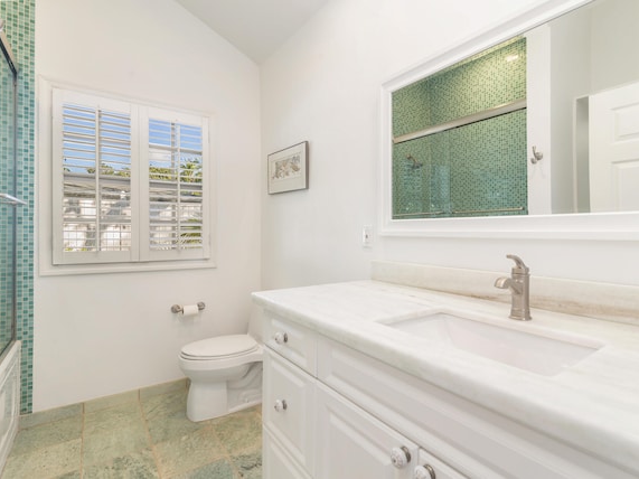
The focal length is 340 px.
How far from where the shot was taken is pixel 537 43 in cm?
107

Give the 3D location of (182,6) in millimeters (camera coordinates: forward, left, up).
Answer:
(2435, 967, 1658)

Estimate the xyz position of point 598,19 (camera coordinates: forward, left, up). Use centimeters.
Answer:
(94, -78, 62)

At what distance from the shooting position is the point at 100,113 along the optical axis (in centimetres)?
218

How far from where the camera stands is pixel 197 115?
250 centimetres

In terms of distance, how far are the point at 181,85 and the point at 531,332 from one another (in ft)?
8.45

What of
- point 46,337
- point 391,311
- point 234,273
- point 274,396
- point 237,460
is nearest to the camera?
point 391,311

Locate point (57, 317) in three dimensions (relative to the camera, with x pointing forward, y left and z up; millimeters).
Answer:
(2082, 1573, -467)

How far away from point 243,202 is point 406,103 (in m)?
1.57

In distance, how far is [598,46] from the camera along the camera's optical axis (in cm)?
93

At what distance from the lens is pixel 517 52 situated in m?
1.12

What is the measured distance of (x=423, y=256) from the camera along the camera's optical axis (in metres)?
1.44

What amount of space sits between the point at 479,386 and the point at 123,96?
258 cm

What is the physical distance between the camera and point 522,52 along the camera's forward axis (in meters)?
1.11

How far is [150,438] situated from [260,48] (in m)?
2.66

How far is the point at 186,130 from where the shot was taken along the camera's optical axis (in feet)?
8.07

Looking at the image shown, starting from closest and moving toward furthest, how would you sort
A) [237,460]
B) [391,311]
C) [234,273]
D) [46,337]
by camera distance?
[391,311] → [237,460] → [46,337] → [234,273]

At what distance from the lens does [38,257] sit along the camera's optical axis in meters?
2.03

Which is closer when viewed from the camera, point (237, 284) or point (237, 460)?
point (237, 460)

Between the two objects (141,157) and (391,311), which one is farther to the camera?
(141,157)

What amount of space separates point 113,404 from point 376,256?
6.37 ft

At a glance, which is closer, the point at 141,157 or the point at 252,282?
the point at 141,157

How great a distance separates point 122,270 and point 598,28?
2.58 metres
